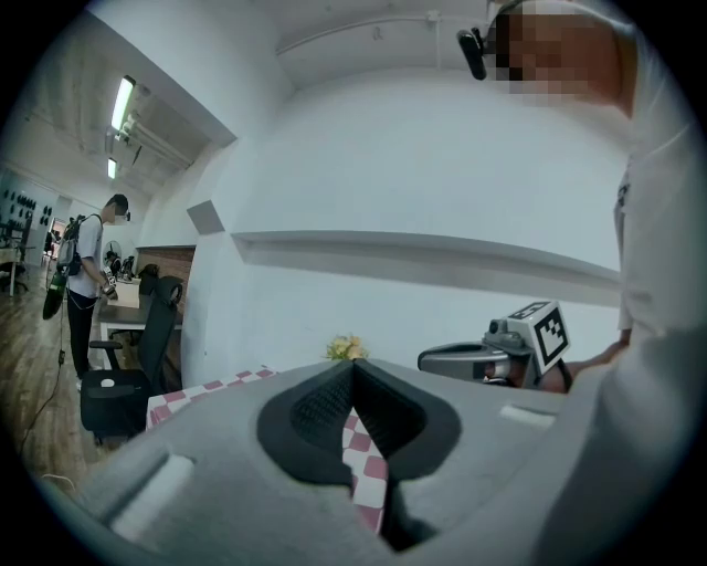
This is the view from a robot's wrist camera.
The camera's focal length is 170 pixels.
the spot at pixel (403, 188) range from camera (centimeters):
60.0
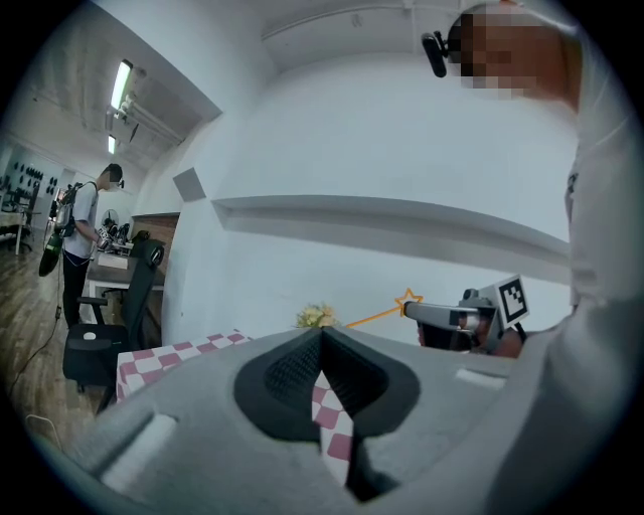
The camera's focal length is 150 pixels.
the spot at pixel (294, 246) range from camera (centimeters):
73.6
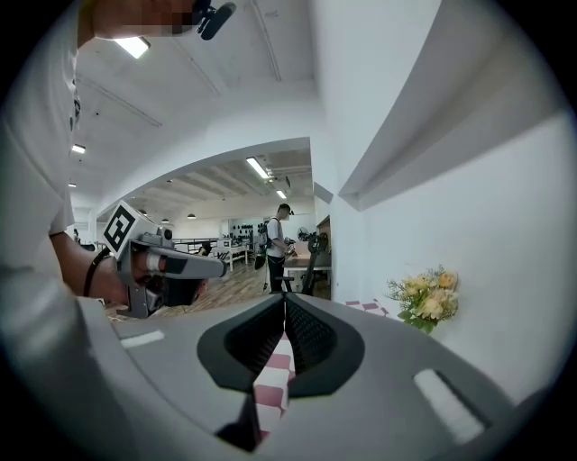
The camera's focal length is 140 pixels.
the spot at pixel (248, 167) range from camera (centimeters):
395.9
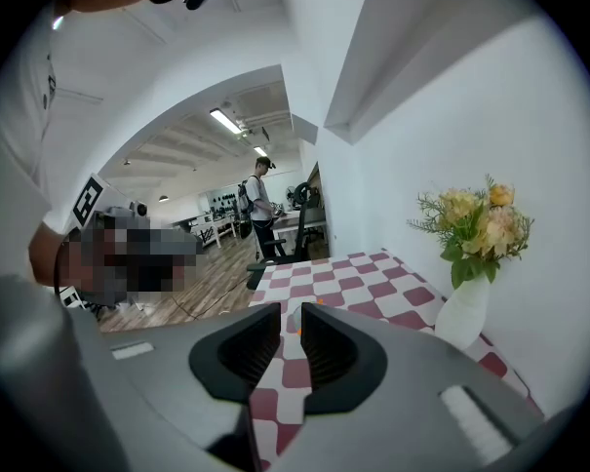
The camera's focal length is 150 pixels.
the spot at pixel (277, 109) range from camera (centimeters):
262.4
